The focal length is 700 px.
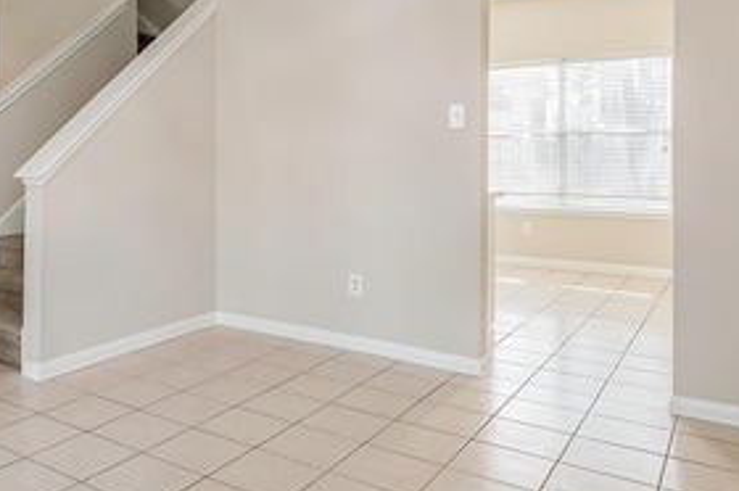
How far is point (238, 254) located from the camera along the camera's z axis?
14.7 feet

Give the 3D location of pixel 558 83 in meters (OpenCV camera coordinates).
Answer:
(1.74, -1.64, 7.41)

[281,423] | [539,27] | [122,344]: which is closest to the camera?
[281,423]

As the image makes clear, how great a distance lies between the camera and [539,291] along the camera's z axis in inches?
252

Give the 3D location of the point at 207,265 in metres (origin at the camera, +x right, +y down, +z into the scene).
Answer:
(-1.06, 0.13, 4.45)

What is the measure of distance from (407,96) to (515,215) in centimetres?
399

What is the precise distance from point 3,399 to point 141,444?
0.83 m

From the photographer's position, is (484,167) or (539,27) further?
(539,27)

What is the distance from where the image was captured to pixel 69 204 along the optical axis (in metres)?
3.36

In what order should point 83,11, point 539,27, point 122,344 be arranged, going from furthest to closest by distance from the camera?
point 539,27, point 83,11, point 122,344

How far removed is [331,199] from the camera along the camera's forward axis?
13.8ft

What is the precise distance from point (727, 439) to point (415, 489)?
146 centimetres

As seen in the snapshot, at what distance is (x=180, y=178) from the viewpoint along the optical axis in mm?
4146

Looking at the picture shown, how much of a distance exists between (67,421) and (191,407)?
0.56 metres

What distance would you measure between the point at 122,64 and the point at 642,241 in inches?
194

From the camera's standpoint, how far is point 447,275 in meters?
3.99

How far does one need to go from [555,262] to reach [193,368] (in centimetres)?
473

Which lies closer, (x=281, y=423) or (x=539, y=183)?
(x=281, y=423)

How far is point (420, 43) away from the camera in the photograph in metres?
3.86

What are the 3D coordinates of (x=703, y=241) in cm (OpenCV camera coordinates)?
(136, -5, 352)

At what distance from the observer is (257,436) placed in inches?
116

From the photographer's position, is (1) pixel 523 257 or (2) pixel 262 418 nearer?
(2) pixel 262 418

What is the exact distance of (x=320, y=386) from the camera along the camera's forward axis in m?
3.60
